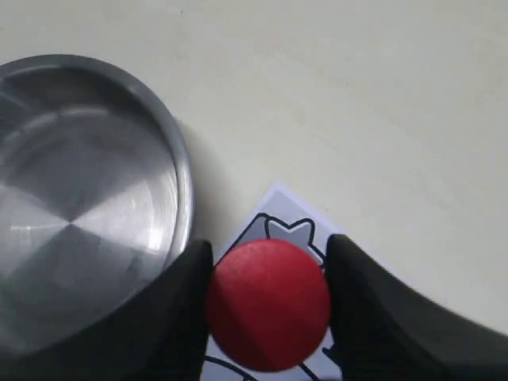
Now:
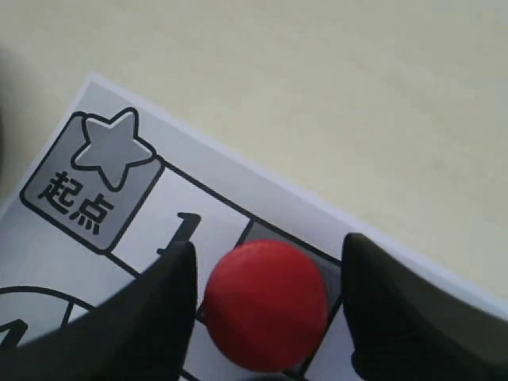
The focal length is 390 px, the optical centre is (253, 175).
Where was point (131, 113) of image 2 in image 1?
[308, 224]
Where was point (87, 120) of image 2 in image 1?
[270, 221]
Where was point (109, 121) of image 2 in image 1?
[288, 226]
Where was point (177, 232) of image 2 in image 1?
hidden
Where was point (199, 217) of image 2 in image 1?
hidden
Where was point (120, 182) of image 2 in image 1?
hidden
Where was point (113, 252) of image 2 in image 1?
hidden
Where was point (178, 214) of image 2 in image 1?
hidden
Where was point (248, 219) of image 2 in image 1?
hidden
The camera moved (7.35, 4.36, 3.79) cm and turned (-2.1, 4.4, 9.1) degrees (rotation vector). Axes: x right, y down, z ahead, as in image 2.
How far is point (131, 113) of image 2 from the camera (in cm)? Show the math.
Same point in image 1: (308, 224)
Lens distortion: small
With the camera's turn undone = (308, 224) rotated by (2.1, -4.4, -9.1) degrees = (284, 202)
Parallax in x = 284 - 131 = 153 px
Pixels from centre = 284 - 253 = 31 px
Depth = (focal length * move right - pixels from centre * move ahead) / parallax = (390 * 7.35 - 31 * 3.79) / 153 = (2866.5 - 117.49) / 153 = 2749.01 / 153 = 18.0 cm
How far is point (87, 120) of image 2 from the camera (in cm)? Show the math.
Same point in image 1: (270, 221)
Lens distortion: small
With the camera's turn undone = (270, 221) rotated by (2.1, -4.4, -9.1) degrees = (246, 206)
Parallax in x = 246 - 87 = 159 px
Pixels from centre = 246 - 253 = -7 px
Depth = (focal length * move right - pixels from centre * move ahead) / parallax = (390 * 7.35 - (-7) * 3.79) / 159 = (2866.5 - (-26.53)) / 159 = 2893.03 / 159 = 18.2 cm
